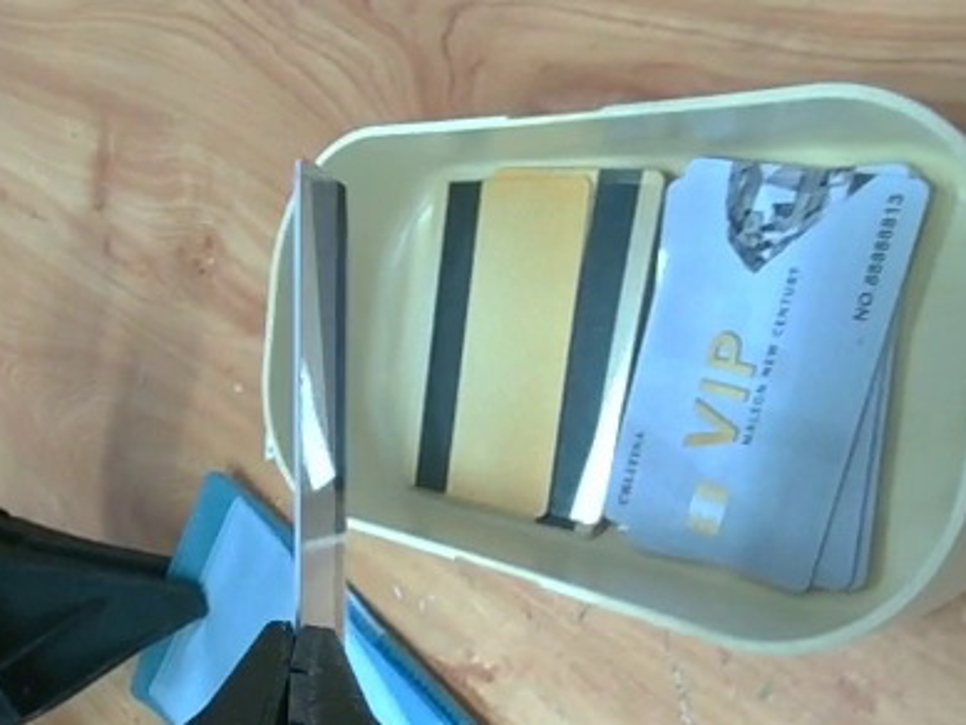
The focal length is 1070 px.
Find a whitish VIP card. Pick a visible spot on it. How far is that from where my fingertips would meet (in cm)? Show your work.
Where the fingertips would meet: pixel (301, 651), depth ≈ 14.9 cm
Whitish VIP card: pixel (790, 242), depth ≈ 22.2 cm
Ahead = object depth - fingertip depth = 22.2 - 14.9 = 7.3 cm
Right of the fingertips ≈ 9.9 cm
Down from the fingertips ≈ -7.6 cm
Total distance = √(ahead² + right² + down²) = √(7.3² + 9.9² + (-7.6)²) = 14.5 cm
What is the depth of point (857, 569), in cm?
21.6
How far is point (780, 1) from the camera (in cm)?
23.2
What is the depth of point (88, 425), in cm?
47.8
